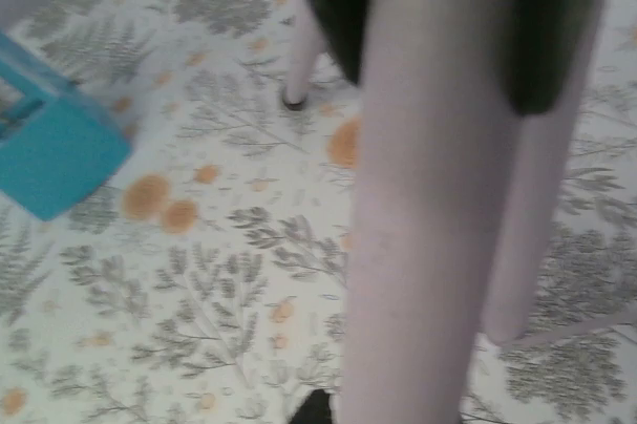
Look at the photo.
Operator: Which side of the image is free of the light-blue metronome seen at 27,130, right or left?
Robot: right
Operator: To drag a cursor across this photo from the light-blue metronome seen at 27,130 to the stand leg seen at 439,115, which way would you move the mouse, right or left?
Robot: right
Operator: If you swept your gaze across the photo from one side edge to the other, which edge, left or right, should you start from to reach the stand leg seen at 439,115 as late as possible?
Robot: left
